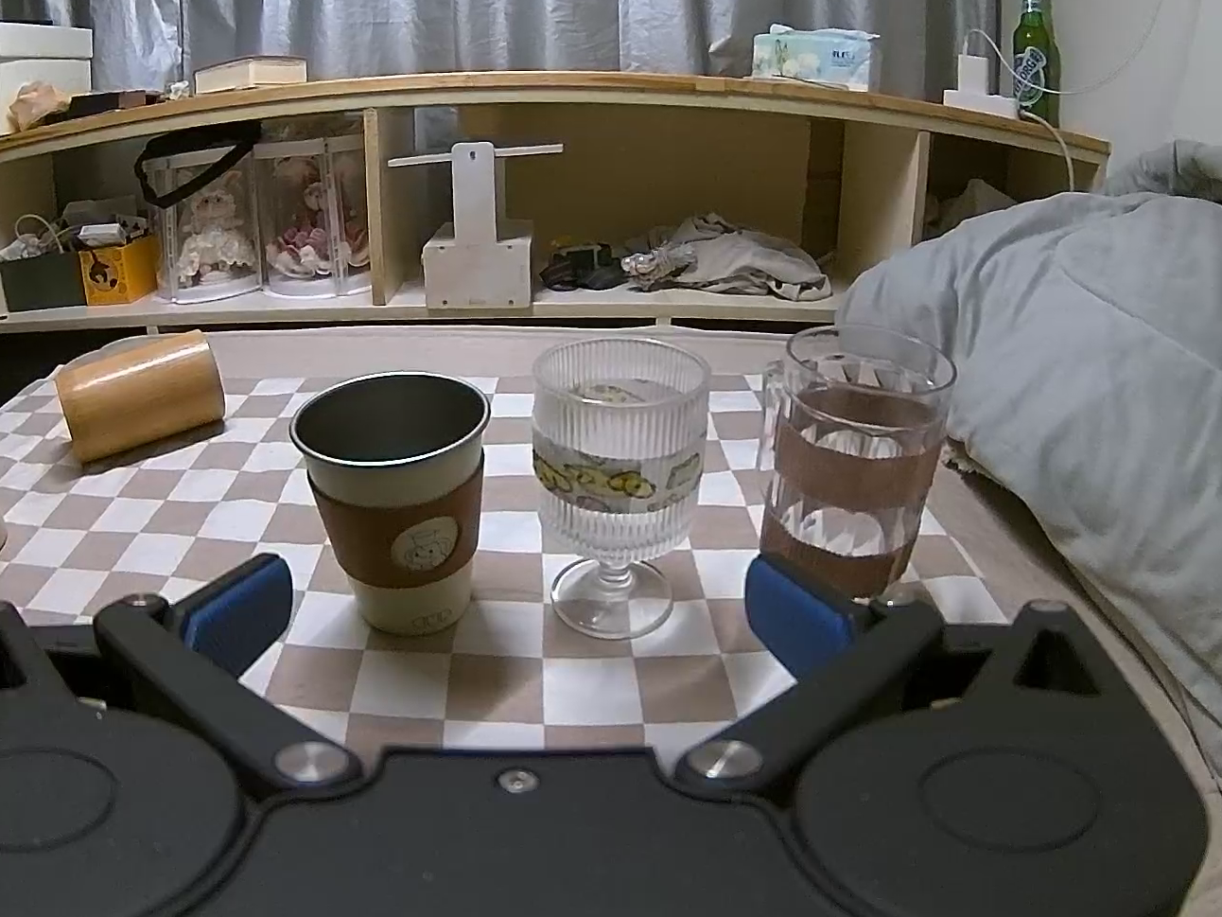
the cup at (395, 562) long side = 0.12 metres
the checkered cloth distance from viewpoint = 0.40 metres
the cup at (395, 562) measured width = 0.07 metres
